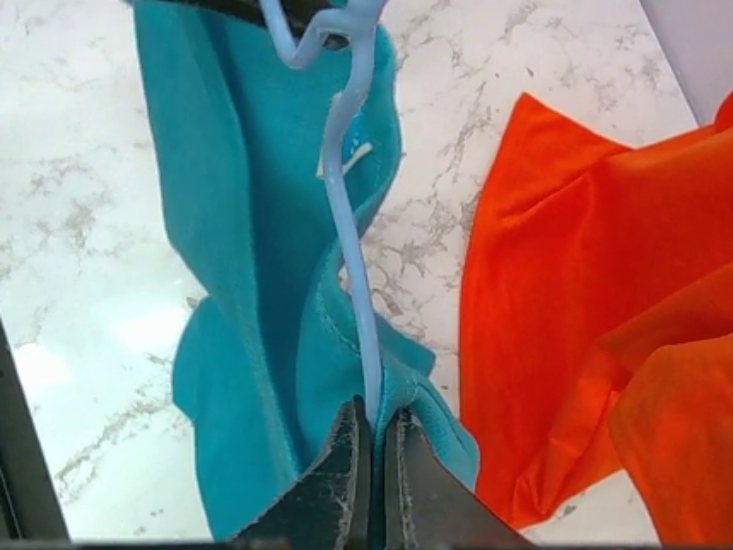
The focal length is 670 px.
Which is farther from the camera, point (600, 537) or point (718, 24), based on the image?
point (718, 24)

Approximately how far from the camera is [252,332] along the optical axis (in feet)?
0.642

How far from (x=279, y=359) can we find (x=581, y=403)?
0.361m

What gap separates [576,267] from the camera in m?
0.627

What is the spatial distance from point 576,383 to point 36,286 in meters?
0.421

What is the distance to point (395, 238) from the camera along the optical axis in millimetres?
608

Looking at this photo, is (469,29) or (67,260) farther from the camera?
(469,29)

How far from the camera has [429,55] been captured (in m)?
0.673

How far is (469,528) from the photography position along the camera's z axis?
0.078 m

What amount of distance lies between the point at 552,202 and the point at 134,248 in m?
0.378

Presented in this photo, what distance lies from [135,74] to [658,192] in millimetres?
448

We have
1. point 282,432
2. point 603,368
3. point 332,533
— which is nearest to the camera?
point 332,533

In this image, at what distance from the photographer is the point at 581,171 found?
2.167 ft

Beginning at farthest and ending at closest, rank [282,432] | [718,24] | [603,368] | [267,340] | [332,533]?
[718,24] > [603,368] > [267,340] > [282,432] > [332,533]

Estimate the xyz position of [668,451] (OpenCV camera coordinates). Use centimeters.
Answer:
(14.1, 8.2, 30.0)

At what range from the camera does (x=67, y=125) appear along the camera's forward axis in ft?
1.883

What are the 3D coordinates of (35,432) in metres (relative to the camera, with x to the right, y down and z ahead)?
(-0.251, 0.120, 0.505)

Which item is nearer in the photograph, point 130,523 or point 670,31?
point 130,523

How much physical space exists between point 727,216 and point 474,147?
0.274m

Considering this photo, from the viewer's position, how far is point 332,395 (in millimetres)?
152

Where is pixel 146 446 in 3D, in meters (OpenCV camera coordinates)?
(-0.170, 0.133, 0.512)

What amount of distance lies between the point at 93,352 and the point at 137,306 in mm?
49

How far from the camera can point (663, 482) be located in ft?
0.971
